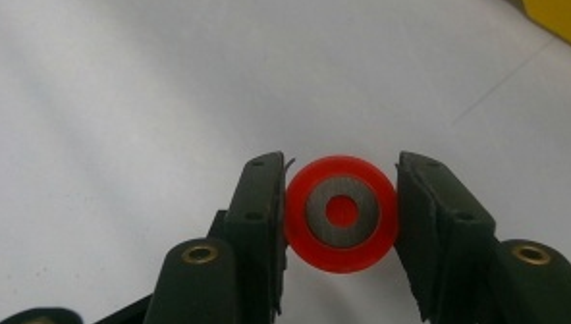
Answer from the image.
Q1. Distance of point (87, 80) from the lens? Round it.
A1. around 18 cm

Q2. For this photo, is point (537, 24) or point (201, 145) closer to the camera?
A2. point (201, 145)

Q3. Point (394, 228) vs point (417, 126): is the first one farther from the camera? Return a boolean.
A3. false

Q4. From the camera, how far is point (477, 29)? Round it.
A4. around 19 cm

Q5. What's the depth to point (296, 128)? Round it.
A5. around 17 cm

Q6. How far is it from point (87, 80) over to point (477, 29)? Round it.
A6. around 17 cm

